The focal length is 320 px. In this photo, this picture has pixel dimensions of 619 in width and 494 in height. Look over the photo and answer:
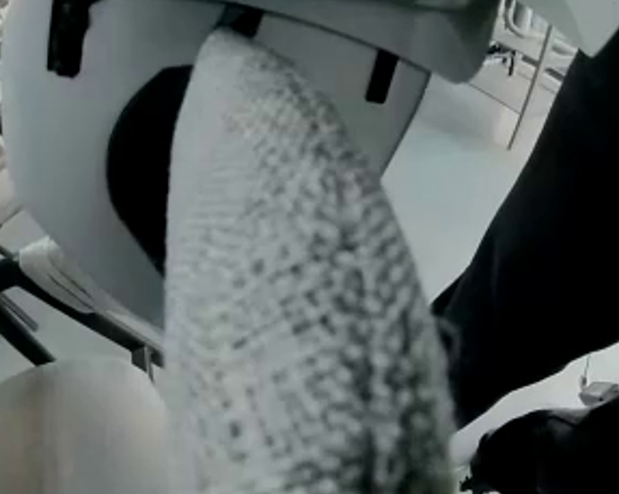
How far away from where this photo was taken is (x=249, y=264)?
5.3 centimetres

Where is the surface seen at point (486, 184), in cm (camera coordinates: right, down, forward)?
(70.9, -27.3, 130.3)

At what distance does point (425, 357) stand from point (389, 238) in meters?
0.020

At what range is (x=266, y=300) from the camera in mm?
50

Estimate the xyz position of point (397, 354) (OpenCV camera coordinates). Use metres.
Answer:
(0.014, 0.016, 0.048)

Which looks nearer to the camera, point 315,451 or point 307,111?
point 315,451

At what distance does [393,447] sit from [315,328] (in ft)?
0.071

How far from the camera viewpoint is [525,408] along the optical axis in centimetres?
76.2

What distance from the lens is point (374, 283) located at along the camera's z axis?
0.052 meters

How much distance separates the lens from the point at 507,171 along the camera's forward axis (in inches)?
53.54

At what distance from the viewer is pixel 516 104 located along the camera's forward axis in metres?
1.402

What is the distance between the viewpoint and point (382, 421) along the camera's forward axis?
4.3cm

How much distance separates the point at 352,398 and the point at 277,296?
0.063 ft

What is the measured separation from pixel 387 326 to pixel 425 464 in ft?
0.074

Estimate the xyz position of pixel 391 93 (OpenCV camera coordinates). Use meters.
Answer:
(0.022, -0.042, 0.090)

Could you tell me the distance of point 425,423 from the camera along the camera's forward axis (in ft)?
0.144

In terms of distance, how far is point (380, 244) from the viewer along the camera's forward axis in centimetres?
5.5

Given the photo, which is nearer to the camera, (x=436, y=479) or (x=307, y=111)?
(x=436, y=479)

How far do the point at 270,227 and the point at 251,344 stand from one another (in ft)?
0.064
